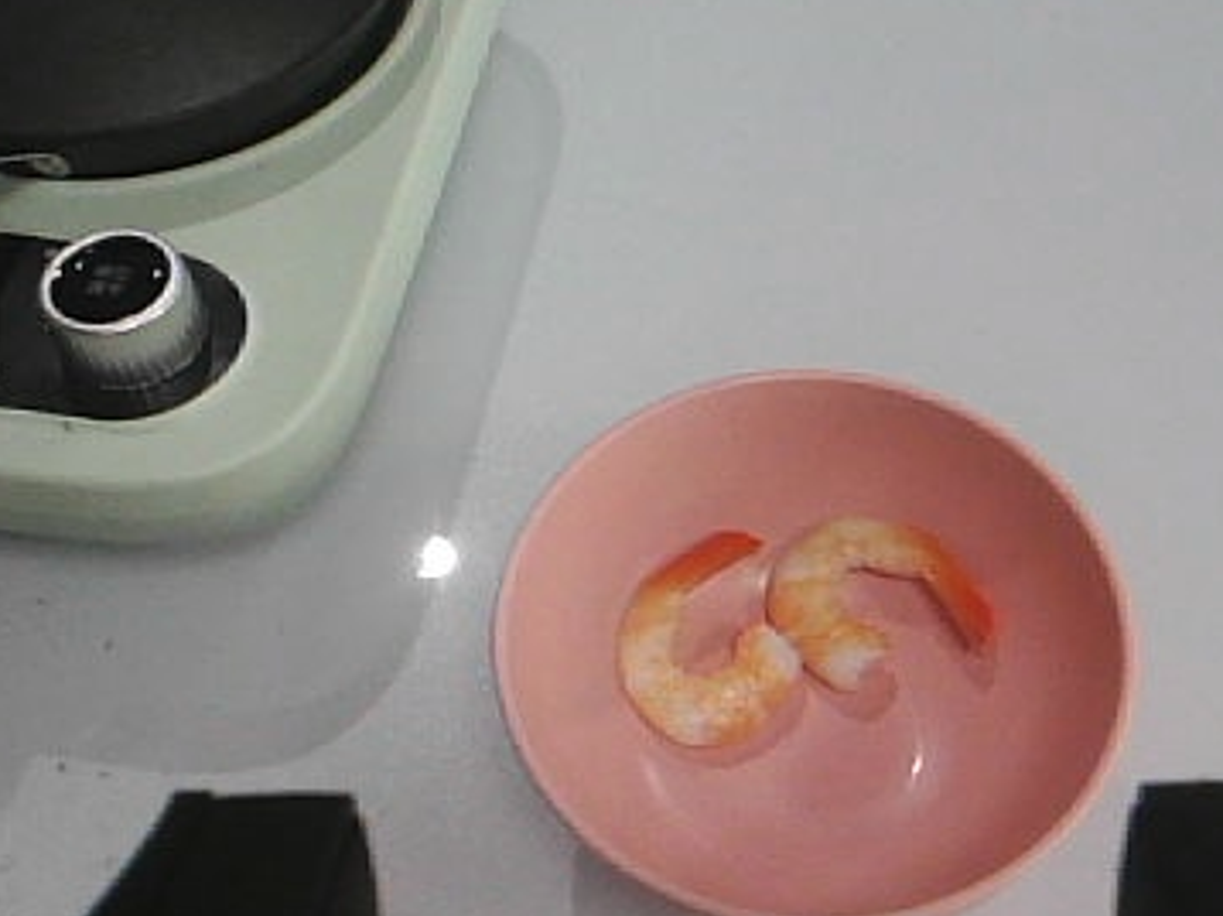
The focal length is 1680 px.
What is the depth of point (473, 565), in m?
0.43
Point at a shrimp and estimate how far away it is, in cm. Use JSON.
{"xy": [702, 705], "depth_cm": 39.1}
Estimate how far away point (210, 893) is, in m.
0.10
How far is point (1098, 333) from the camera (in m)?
0.48
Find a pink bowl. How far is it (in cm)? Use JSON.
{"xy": [883, 804], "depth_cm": 38.3}
